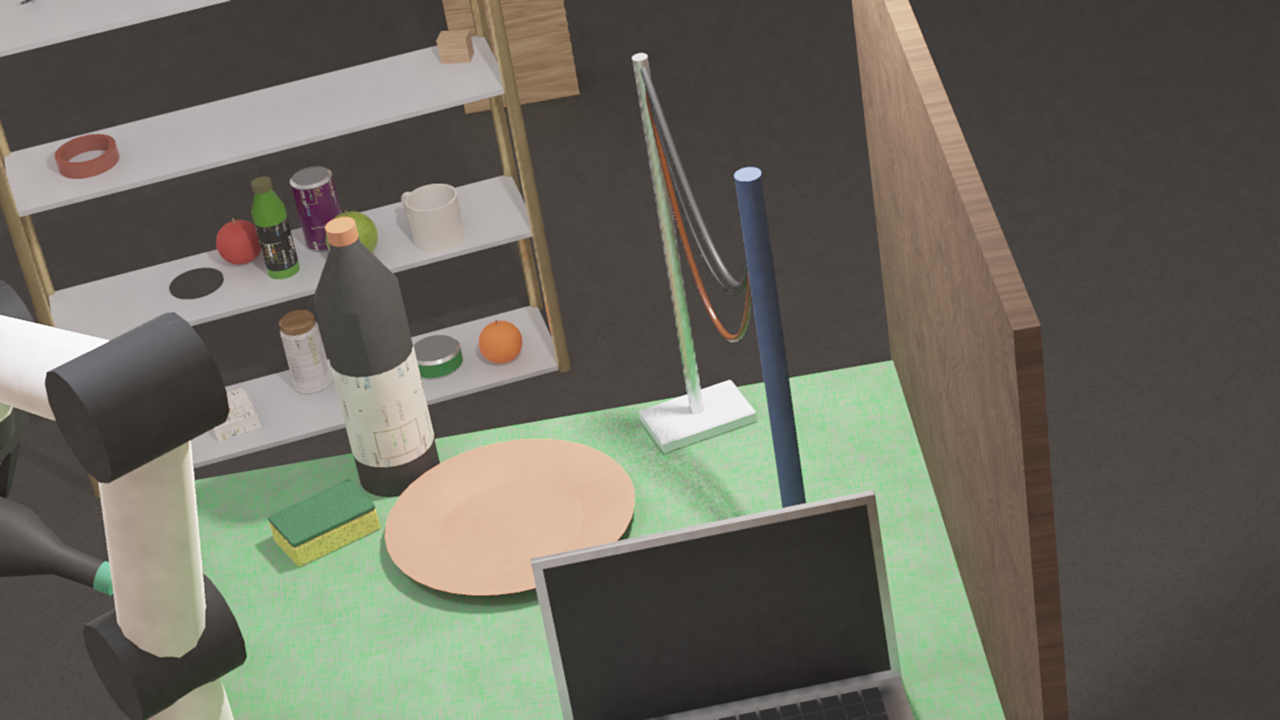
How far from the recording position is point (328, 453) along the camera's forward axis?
4.131 metres

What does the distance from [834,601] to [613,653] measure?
20.5 centimetres

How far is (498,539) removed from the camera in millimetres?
2683

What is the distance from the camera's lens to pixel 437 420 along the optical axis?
4164 mm

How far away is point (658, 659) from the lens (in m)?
2.376

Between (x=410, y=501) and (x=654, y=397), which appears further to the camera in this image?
(x=654, y=397)

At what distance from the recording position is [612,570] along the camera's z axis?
91.94 inches

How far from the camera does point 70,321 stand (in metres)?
4.067

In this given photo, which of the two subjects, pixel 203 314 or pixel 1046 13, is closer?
pixel 203 314

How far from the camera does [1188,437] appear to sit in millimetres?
3845

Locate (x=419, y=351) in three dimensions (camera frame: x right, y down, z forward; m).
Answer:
(-0.357, -0.014, 4.258)

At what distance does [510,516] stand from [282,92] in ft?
4.954

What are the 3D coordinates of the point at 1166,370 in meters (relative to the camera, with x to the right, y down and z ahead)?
(0.799, 0.016, 3.991)

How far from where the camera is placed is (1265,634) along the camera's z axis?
11.380ft

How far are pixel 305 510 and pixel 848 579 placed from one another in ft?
2.121

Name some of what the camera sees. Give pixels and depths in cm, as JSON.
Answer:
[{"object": "bottle", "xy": [373, 365], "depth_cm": 268.5}]

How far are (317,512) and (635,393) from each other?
4.812 ft

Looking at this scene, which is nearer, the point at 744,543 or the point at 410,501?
the point at 744,543
